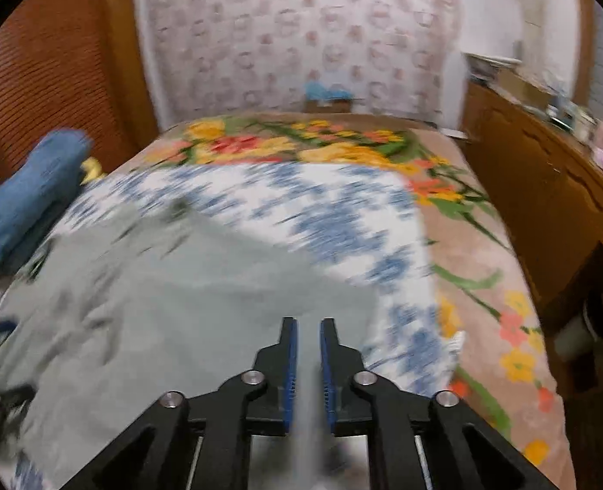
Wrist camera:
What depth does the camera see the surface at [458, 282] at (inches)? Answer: 21.7
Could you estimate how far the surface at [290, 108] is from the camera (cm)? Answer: 186.8
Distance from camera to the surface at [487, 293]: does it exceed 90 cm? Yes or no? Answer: No
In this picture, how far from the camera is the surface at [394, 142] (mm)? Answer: 1148
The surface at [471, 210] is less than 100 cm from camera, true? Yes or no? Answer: Yes
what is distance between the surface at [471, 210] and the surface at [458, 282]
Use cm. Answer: 35.3
